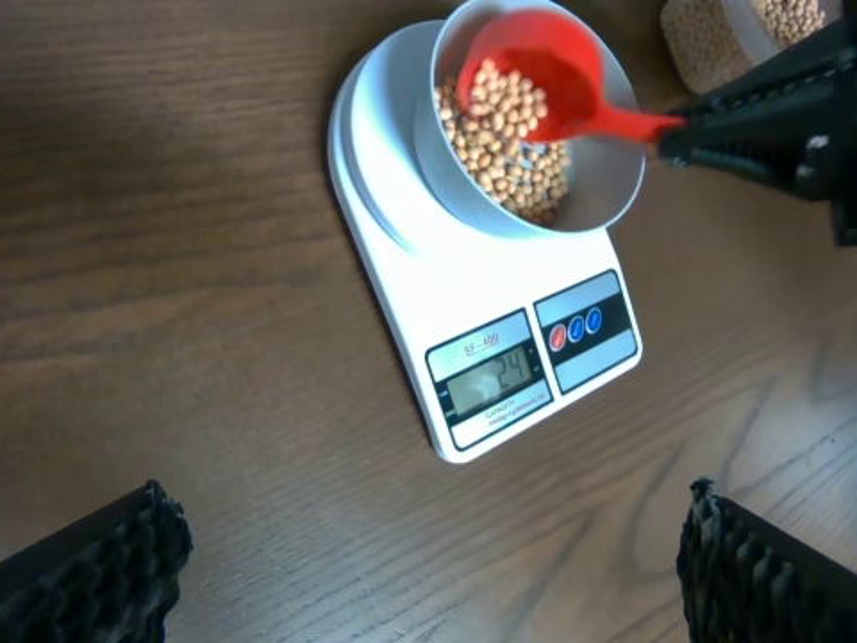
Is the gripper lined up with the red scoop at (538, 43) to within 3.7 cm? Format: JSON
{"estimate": false}
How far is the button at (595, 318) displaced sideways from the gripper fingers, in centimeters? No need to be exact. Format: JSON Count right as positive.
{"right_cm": 9}
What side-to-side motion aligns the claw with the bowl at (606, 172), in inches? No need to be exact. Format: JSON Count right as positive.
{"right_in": 3}
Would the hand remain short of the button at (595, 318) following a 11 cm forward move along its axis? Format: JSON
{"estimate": true}
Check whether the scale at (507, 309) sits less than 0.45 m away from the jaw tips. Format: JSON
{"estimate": true}
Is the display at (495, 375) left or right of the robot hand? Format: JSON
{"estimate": "right"}
